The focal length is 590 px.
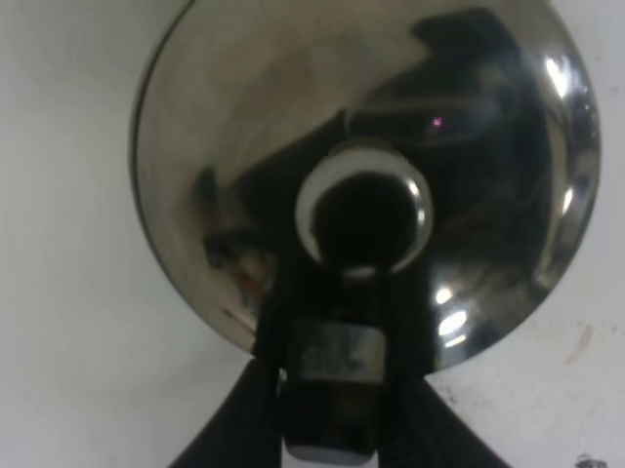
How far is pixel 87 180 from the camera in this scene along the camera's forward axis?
191mm

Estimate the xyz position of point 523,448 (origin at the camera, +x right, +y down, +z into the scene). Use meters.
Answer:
(0.073, 0.074, 0.206)

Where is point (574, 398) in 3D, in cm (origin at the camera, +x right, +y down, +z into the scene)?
(8.9, 5.6, 20.2)

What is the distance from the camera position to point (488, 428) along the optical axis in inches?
8.14

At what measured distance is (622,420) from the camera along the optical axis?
201 millimetres

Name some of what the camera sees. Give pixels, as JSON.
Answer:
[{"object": "handle", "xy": [363, 216]}]

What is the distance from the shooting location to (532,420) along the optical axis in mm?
204

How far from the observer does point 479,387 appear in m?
0.204

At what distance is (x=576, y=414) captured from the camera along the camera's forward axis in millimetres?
203

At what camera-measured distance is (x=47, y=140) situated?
0.190 meters

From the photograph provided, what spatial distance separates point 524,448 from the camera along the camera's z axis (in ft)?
0.676
